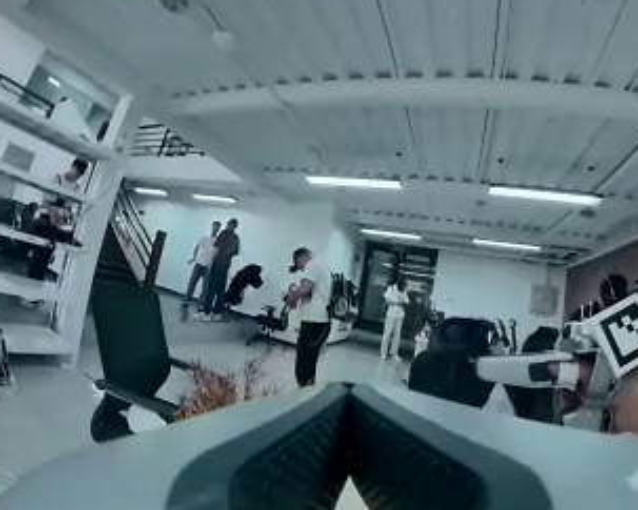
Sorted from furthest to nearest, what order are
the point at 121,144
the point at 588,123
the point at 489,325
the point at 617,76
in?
1. the point at 121,144
2. the point at 588,123
3. the point at 617,76
4. the point at 489,325

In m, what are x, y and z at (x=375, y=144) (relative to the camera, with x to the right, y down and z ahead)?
(0.649, -1.278, 3.484)

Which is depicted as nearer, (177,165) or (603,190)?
(603,190)

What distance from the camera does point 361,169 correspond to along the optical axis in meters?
4.339

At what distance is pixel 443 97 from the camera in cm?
209.6

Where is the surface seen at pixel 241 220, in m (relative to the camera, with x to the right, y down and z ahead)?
(-1.286, -0.563, 5.163)

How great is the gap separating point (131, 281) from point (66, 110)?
13.433ft

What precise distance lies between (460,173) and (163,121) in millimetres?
3724

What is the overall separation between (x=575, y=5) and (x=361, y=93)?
5.368 feet

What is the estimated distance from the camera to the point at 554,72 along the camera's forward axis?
1679 millimetres

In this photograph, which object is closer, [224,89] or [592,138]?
[592,138]

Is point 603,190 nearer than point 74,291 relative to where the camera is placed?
No

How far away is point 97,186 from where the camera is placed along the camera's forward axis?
2.687 m

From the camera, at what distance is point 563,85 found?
1.723 m

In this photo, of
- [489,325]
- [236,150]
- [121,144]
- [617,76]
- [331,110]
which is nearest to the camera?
[489,325]

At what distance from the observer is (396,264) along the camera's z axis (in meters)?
4.816

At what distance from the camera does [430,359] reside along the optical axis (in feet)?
3.883

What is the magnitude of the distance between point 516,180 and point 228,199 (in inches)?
170.23

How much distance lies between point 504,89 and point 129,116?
350.9 centimetres

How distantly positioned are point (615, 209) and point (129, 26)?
588.0cm

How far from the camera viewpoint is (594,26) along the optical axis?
118.8cm

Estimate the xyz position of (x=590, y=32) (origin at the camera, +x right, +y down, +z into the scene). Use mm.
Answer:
(1621, -1317, 1246)

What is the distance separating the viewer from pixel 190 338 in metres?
4.412
